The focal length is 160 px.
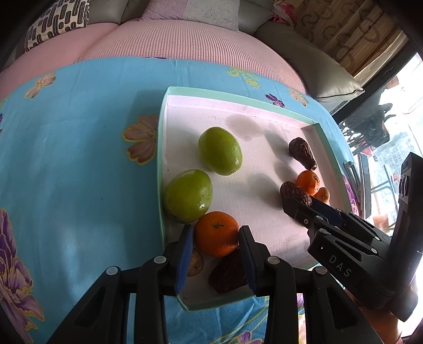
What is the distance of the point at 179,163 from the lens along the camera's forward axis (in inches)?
6.44

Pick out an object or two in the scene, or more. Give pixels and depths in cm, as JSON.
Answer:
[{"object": "green fruit", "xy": [188, 195], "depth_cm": 11.9}, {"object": "dark wrinkled fruit", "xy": [229, 272], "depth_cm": 11.9}, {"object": "small tan fruit", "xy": [196, 262], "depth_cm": 11.7}, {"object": "blue flowered cloth", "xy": [79, 159], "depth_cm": 12.8}, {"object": "orange", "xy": [216, 233], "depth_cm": 11.6}]

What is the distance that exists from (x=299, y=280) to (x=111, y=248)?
0.467 ft

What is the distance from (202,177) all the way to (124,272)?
0.092 meters

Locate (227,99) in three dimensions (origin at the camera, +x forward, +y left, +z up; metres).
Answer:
(0.198, -0.018, 0.119)

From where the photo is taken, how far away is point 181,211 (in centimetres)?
11.7

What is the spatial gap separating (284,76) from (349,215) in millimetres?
470

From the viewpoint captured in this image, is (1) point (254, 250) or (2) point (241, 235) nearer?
(1) point (254, 250)

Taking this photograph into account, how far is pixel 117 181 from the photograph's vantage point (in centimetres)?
13.8

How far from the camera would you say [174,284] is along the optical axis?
0.065 m

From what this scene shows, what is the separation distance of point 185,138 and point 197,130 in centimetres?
2.0

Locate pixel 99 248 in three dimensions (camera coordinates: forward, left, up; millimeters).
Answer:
(110, 102, -54)

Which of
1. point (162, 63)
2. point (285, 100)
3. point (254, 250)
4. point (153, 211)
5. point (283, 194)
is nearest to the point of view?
point (254, 250)

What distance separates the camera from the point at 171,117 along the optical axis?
0.181 metres

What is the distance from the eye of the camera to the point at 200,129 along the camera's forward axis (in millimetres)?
188

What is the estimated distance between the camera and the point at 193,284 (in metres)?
0.127

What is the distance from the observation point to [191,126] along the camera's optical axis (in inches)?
7.32

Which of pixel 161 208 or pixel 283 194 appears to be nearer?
pixel 161 208
